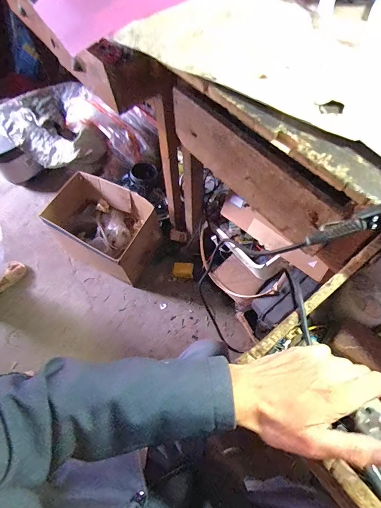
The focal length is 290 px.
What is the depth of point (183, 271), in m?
1.168
